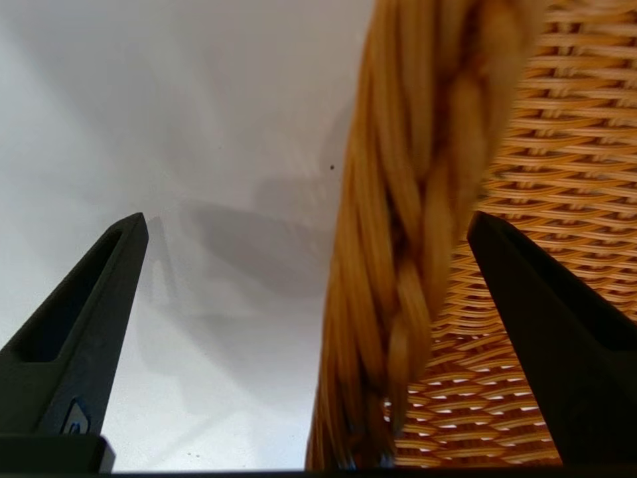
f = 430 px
The spot at (x=170, y=279) has a depth from the camera of 15.4 cm.
The estimated depth of the spot at (x=6, y=93) from the camera is 10.9 cm.
Looking through the camera, the spot at (x=252, y=104) is about 12.9 cm away.
The picture puts the spot at (x=476, y=302) at a depth of 17.4 cm.
